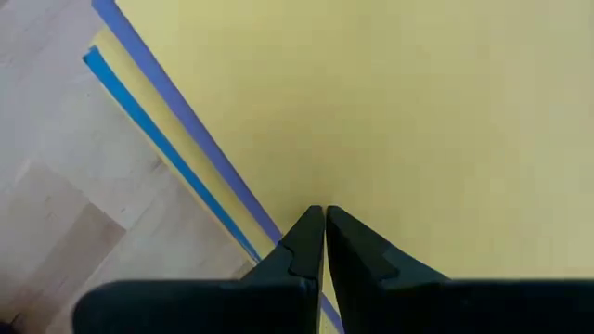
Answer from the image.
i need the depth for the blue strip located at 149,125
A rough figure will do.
Roughly 0.12 m.

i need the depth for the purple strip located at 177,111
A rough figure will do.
Roughly 0.12 m.

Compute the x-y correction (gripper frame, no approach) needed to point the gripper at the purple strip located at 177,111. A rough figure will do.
It's 0.06 m to the left and 0.04 m up.

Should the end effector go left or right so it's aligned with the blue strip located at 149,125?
Left for the blue strip located at 149,125.

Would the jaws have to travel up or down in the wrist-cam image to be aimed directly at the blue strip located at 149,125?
Go up.

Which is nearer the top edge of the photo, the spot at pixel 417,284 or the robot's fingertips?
The robot's fingertips are closer to the top edge than the spot at pixel 417,284.

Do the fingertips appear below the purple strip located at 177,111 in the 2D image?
Yes.

